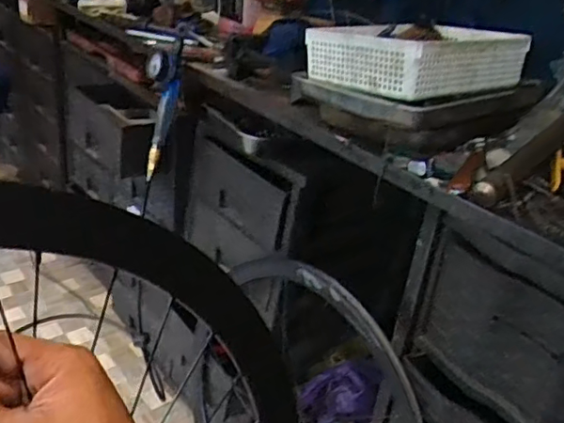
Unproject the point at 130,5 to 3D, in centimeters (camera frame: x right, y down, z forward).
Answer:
(-41.1, -55.8, 157.3)

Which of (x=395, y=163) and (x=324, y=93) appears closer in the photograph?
(x=395, y=163)

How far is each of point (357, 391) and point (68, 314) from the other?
41.00 inches

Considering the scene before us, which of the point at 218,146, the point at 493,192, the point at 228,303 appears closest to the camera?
the point at 228,303

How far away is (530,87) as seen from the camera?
0.987 m

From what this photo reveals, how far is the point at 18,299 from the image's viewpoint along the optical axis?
1.839 metres

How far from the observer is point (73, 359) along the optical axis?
12.34 inches

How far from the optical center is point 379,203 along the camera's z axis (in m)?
0.893

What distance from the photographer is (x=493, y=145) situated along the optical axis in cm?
95.4

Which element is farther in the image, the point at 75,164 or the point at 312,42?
the point at 75,164

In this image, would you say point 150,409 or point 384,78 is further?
point 150,409

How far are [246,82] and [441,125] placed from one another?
49.6cm

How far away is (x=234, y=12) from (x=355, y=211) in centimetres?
83.4

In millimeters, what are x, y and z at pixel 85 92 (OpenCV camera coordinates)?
(-468, -283, 1381)

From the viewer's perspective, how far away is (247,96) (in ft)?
3.771

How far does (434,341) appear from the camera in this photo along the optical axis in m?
0.884

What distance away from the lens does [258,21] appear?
1.463m

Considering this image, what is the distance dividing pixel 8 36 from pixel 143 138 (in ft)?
4.332

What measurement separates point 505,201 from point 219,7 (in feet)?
3.584

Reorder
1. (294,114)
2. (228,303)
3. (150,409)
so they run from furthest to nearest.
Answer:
(150,409), (294,114), (228,303)

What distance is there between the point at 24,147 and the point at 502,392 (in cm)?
195.3

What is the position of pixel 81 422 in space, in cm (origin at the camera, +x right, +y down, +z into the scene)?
(-10.0, 10.6, 29.1)

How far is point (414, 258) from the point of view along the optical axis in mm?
883
